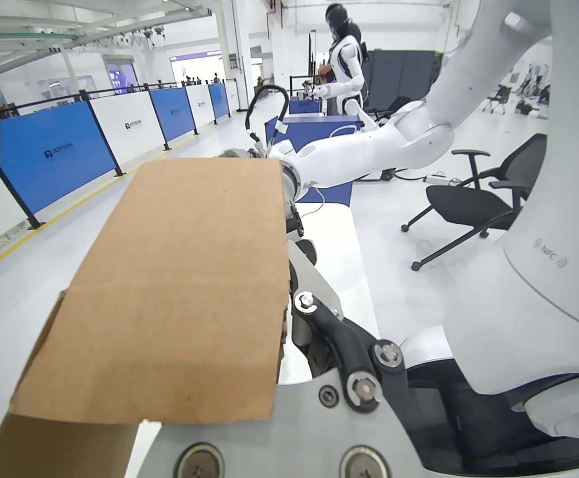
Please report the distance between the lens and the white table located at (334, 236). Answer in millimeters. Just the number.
629

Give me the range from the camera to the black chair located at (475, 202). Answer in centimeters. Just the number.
125.7

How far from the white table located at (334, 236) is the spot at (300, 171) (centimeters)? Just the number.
30.7

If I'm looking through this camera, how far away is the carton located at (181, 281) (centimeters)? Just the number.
6.6

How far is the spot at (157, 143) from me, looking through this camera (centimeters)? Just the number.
389.4

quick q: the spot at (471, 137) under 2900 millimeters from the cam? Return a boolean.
false

